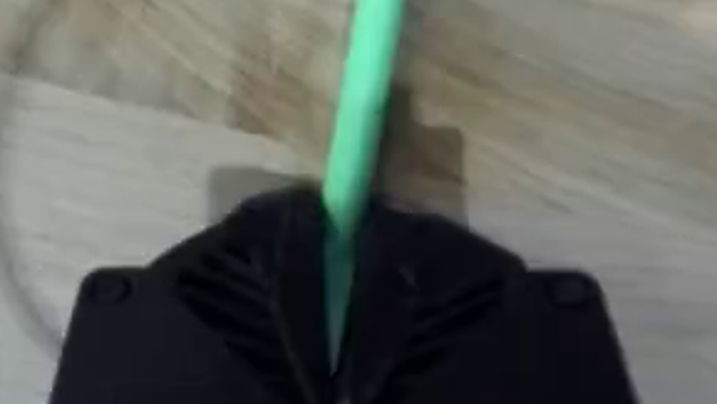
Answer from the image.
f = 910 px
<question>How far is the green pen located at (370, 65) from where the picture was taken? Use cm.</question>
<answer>18.4 centimeters</answer>
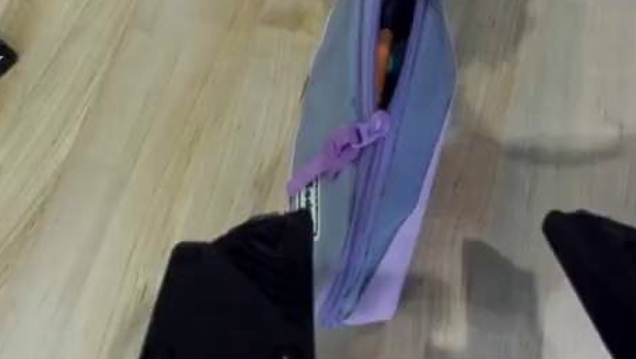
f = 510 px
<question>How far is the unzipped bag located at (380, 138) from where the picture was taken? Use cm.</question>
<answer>23.8 centimeters</answer>
